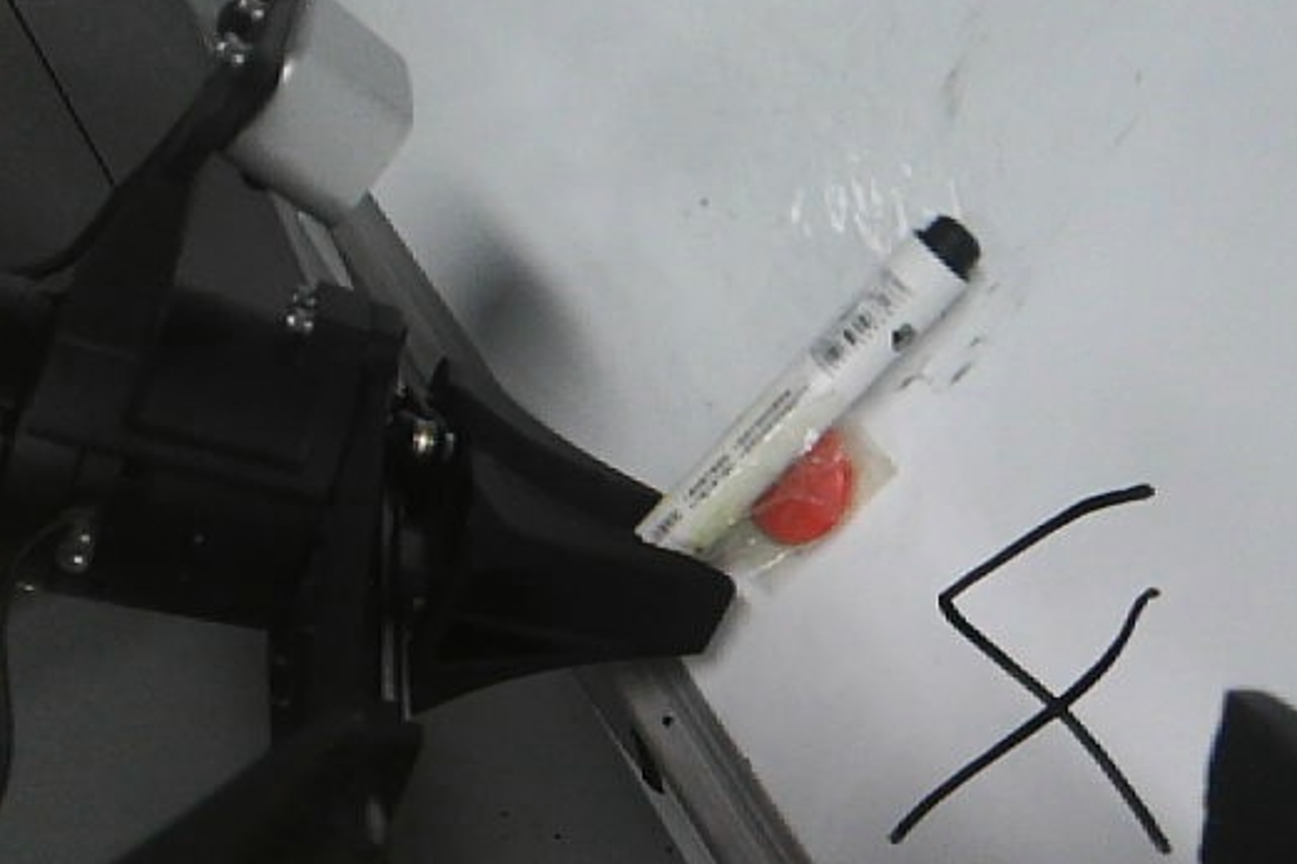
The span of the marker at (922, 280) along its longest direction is 10 cm.
